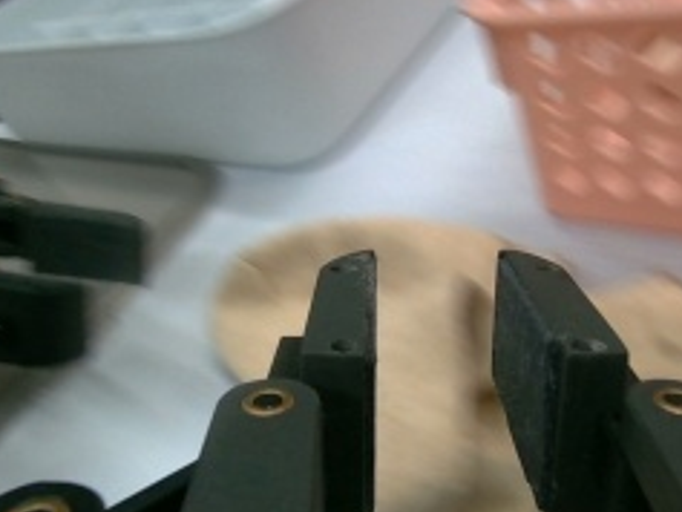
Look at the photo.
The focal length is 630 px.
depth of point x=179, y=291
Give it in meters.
The camera is 0.273 m from point x=179, y=291.
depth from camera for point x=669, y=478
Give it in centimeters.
Point x=669, y=478 sits about 5.8 cm away.
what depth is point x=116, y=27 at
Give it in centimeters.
It's 42.4 cm away.
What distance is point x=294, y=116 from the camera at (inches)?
It's 11.3 in away.
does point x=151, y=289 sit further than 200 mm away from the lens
Yes.
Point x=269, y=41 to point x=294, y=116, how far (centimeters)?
It comes to 3.6 cm.
